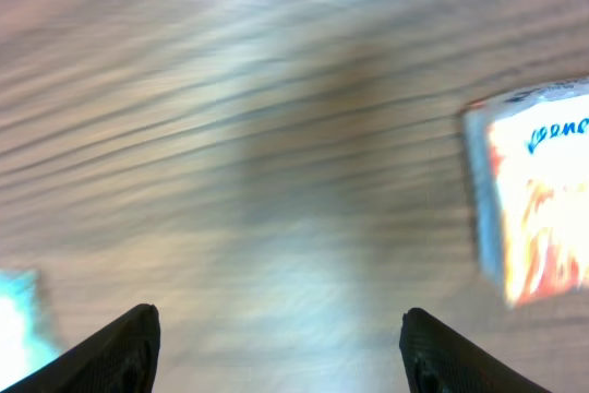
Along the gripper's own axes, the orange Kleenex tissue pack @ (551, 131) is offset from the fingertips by 9.8cm right, 3.9cm up and 5.6cm forward.
